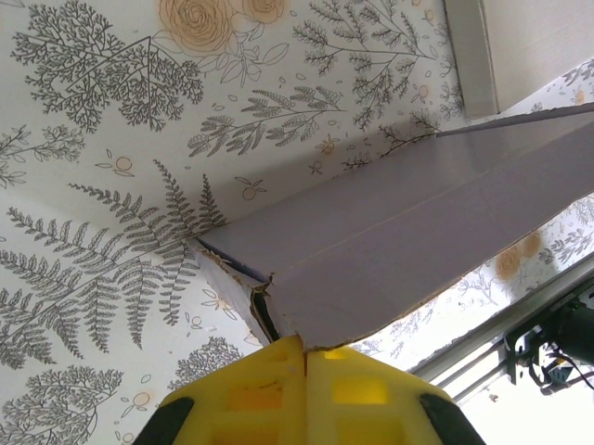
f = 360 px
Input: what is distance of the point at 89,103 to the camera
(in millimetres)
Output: 182
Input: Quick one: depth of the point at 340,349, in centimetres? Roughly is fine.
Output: 8
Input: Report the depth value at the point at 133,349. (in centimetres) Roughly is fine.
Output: 21
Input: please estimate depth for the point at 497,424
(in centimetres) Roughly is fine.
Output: 42
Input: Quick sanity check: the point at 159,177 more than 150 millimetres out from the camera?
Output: Yes
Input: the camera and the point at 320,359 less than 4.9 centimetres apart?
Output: No
